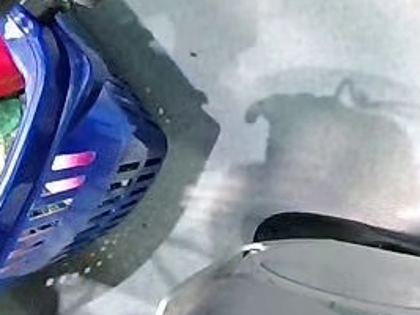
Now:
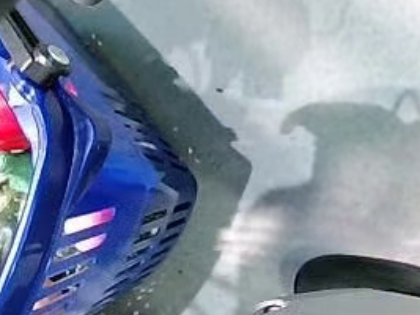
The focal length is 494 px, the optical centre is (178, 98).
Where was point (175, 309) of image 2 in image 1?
[138, 259]
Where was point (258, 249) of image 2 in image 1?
[221, 205]
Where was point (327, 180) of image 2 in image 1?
[290, 143]
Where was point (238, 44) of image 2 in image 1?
[215, 10]
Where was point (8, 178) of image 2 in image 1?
out of view
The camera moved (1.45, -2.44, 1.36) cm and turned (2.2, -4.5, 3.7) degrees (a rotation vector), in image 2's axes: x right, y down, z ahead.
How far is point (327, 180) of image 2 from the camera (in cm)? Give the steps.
Same point in image 1: (290, 143)
Lens distortion: small
Corrected for the turn = (290, 143) rotated by (-2.2, 4.5, -3.7) degrees = (336, 155)
Shift in y = 155 - 180 = -25 px
Pixels from centre = 155 - 98 = 57 px
Depth = (focal length * move down - pixels from centre * move ahead) / shift = (494 * (-2.44) - 57 * 1.36) / (-25) = (-1205.36 - 77.52) / (-25) = -1282.88 / (-25) = 51.3 cm
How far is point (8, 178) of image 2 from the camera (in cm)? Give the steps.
Same point in image 1: out of view, so can't triangulate
Depth ~ 43.9 cm
